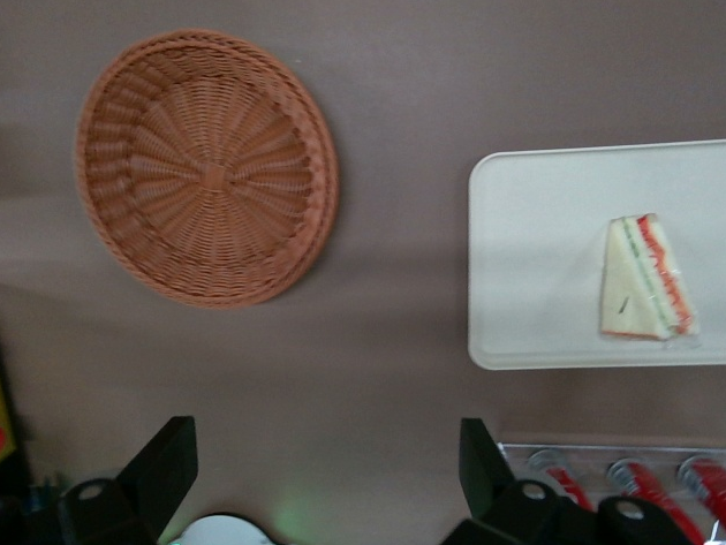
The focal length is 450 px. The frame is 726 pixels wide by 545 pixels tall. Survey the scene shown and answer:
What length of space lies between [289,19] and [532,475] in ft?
2.085

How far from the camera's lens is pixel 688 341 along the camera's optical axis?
541 mm

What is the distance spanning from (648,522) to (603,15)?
0.523 m

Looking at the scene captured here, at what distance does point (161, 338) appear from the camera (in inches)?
23.60

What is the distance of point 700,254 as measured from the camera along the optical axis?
0.514 m

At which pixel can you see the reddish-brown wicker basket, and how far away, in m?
(208, 168), 0.520 m

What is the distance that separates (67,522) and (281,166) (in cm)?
45.5

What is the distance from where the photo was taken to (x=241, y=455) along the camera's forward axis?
25.16 inches

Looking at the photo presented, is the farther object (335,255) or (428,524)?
(428,524)

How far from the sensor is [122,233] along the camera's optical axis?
0.525 metres

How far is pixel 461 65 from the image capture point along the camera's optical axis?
48.3 cm

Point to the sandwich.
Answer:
(647, 281)

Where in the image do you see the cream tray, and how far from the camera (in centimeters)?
(535, 262), 53.1 centimeters

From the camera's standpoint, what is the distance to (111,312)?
59.6 cm

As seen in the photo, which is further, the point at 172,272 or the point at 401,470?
the point at 401,470

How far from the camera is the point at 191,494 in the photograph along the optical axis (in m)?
0.664

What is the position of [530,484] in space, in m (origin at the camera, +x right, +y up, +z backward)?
(0.039, -0.050, -0.103)

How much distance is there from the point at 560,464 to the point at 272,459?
0.395m

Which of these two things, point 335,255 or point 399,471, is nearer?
point 335,255

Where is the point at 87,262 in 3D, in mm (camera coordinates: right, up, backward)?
(-359, 13, -579)
